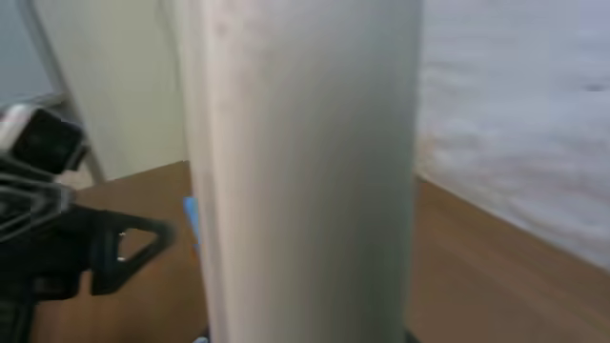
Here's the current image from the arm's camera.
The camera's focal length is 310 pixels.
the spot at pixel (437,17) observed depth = 23.7 inches.
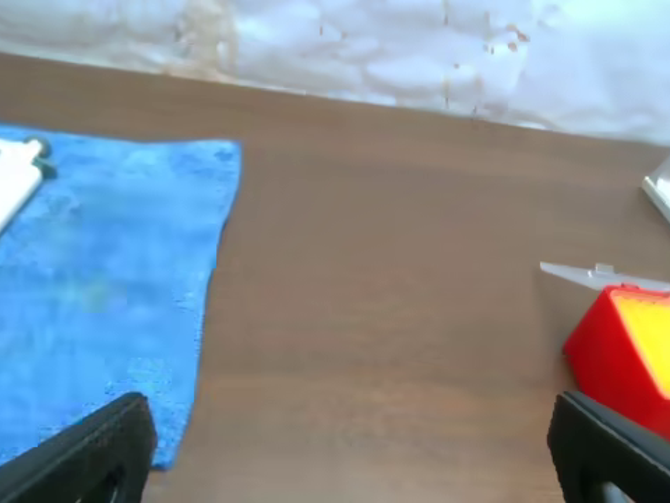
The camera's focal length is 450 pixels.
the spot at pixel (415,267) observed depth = 14.2 inches.
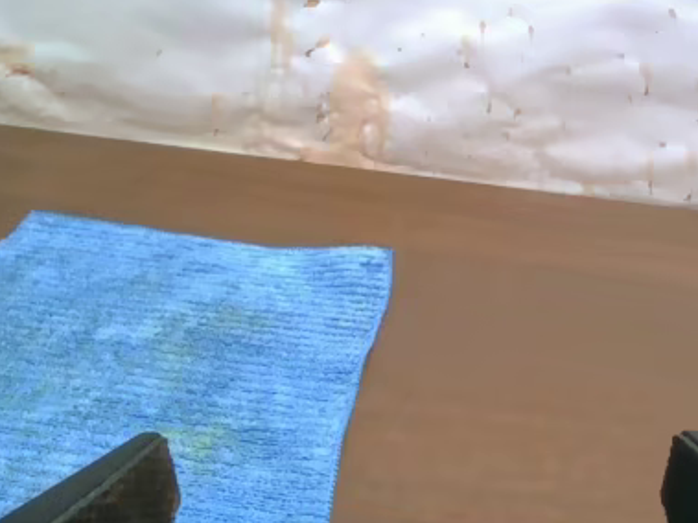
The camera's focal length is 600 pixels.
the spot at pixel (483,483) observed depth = 11.7 inches.
